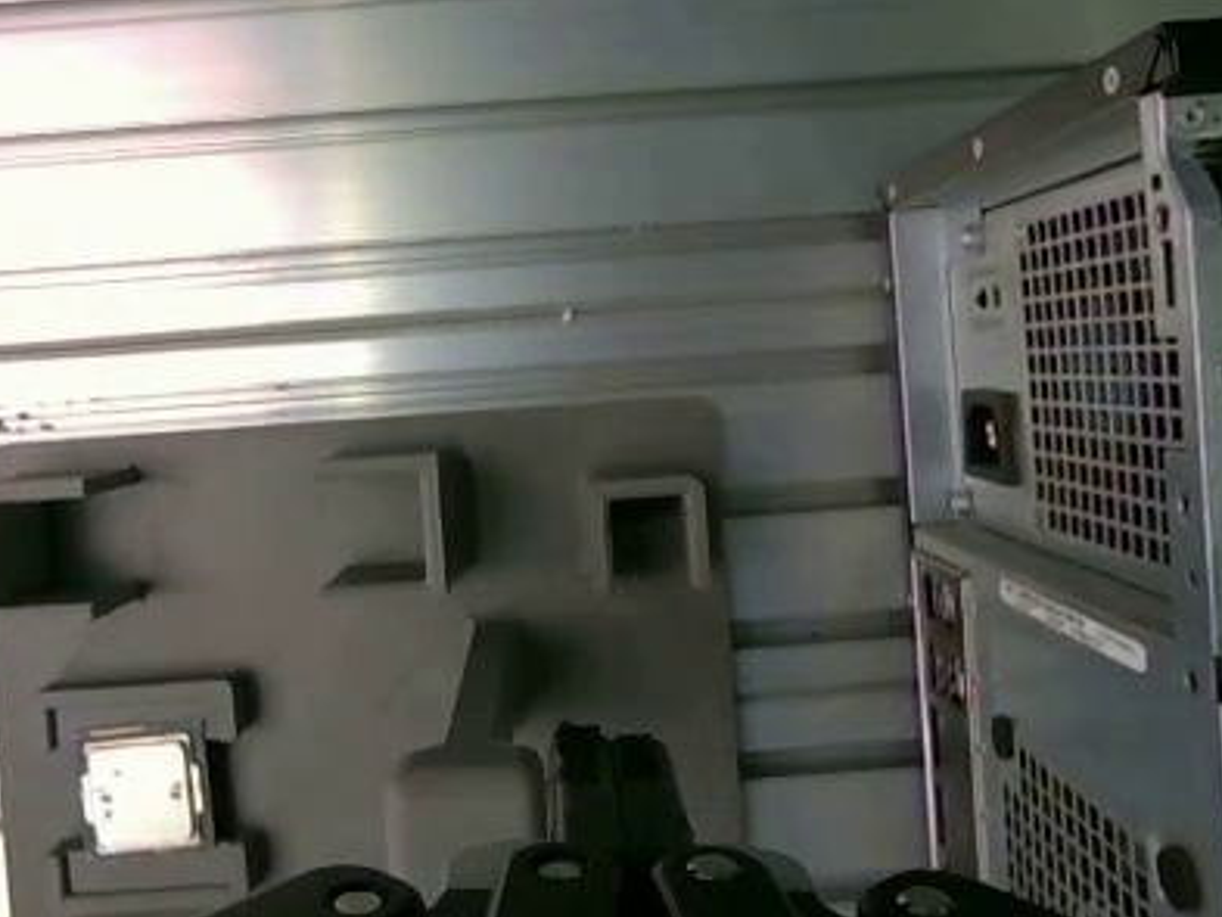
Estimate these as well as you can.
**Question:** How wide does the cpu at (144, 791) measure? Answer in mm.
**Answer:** 35 millimetres

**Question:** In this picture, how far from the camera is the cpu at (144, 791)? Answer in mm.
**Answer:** 349 millimetres

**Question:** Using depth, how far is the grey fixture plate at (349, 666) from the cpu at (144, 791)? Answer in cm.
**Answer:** 6.7 centimetres

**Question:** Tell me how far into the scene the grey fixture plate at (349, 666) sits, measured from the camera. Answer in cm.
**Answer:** 36.1 centimetres

